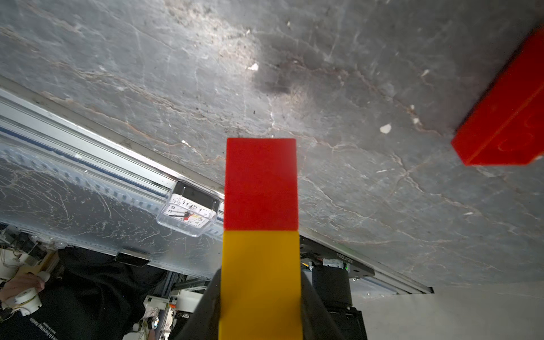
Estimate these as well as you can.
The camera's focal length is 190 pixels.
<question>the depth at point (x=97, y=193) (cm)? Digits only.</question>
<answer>26.1</answer>
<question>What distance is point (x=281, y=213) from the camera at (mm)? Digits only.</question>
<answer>85</answer>
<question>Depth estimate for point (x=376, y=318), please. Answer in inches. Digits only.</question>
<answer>21.0</answer>
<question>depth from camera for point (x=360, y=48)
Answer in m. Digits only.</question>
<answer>0.099</answer>
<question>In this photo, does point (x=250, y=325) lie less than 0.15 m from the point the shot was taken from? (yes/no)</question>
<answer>yes</answer>
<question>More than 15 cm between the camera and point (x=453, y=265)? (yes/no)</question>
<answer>yes</answer>
